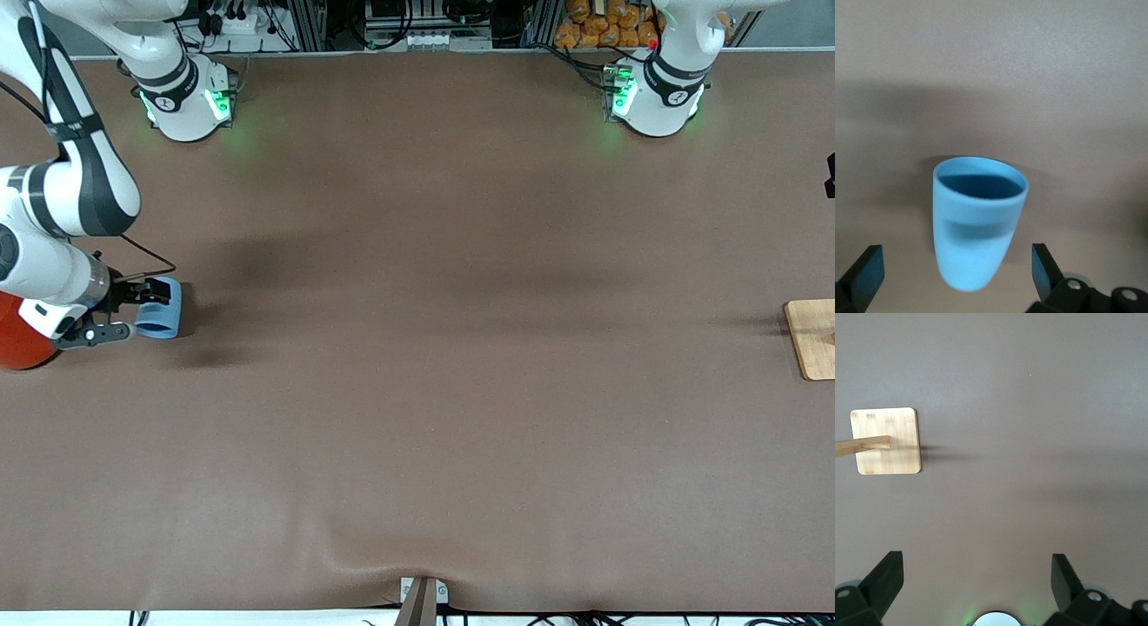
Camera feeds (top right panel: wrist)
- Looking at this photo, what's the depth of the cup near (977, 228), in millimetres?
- ~195 millimetres
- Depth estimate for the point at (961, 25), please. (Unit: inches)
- ~8.2 inches
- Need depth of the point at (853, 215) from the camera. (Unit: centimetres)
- ~25.9 centimetres
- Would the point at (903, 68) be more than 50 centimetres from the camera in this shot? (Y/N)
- N
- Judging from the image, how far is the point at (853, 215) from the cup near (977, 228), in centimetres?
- ~15.1 centimetres
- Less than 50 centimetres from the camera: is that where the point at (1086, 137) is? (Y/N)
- Y
